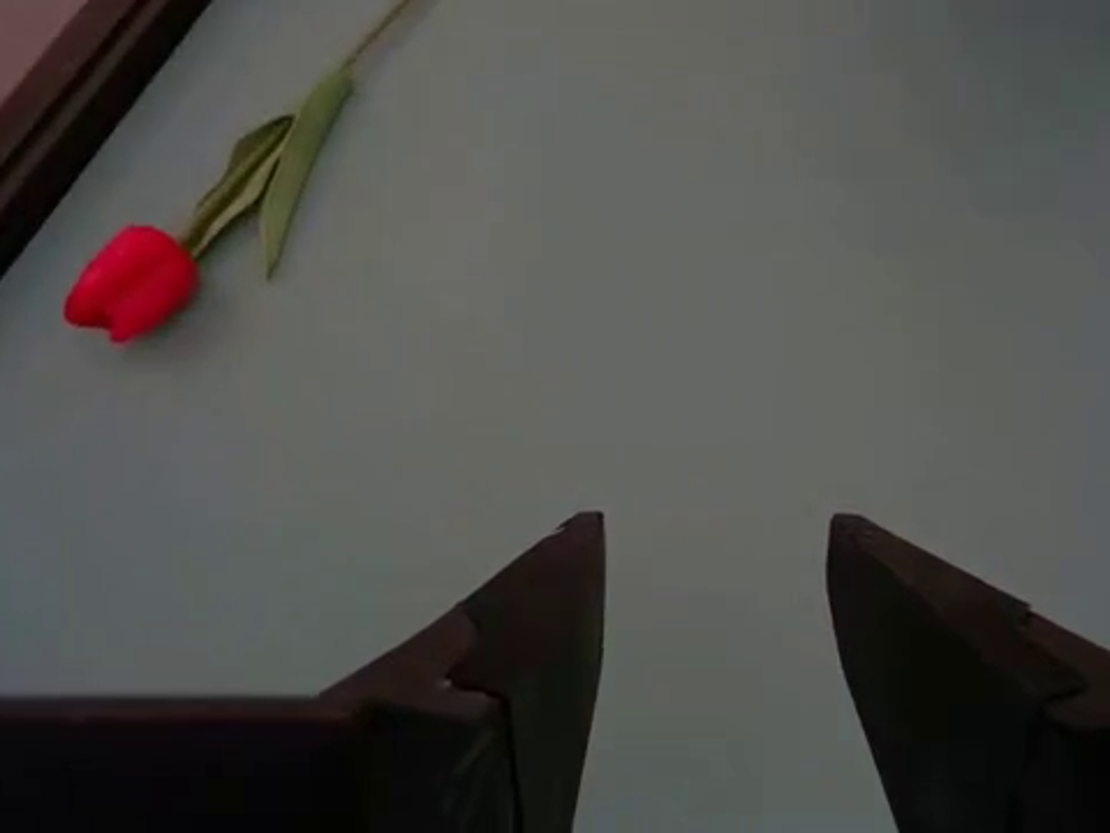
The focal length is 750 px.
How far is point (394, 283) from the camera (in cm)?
31.5
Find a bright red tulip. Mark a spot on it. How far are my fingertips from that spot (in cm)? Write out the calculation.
Where the fingertips would meet: pixel (727, 554), depth ≈ 11.0 cm
Bright red tulip: pixel (135, 288), depth ≈ 28.5 cm
Forward = object depth - fingertip depth = 28.5 - 11.0 = 17.5 cm
Right of the fingertips ≈ -21.1 cm
Down from the fingertips ≈ -7.1 cm
Total distance = sqrt(forward^2 + right^2 + down^2) = sqrt(17.5^2 + (-21.1)^2 + (-7.1)^2) = 28.3 cm
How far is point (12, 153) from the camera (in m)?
0.311
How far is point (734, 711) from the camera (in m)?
0.268
